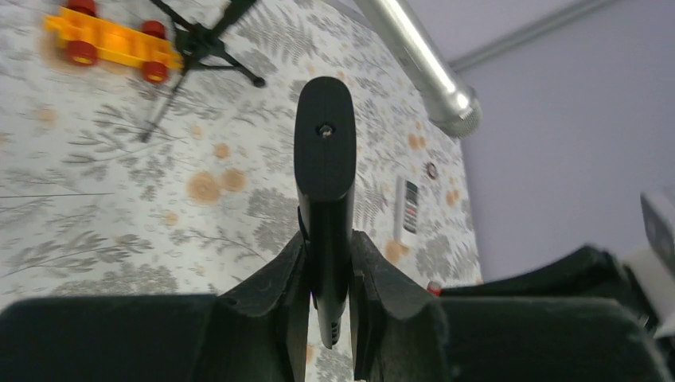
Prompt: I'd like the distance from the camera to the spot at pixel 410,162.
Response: 740 millimeters

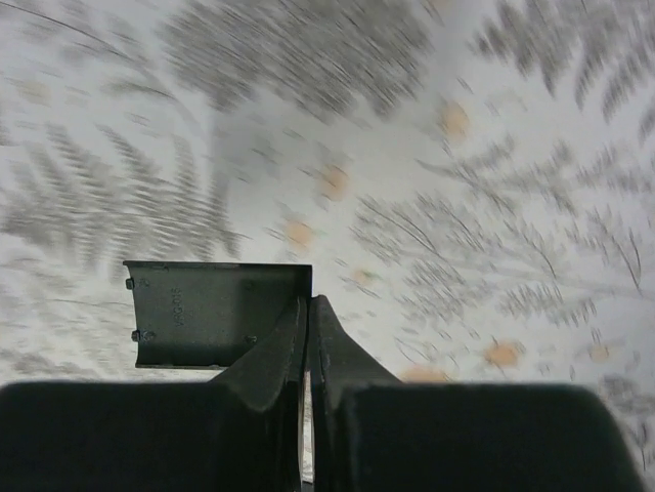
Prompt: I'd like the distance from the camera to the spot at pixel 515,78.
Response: 191 millimeters

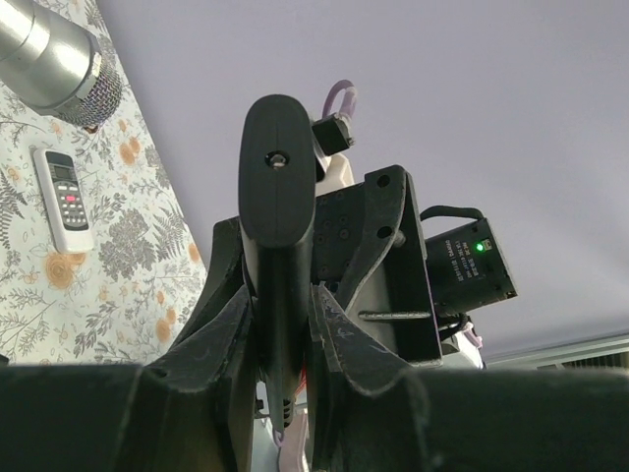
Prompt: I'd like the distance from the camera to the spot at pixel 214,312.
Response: 214 millimeters

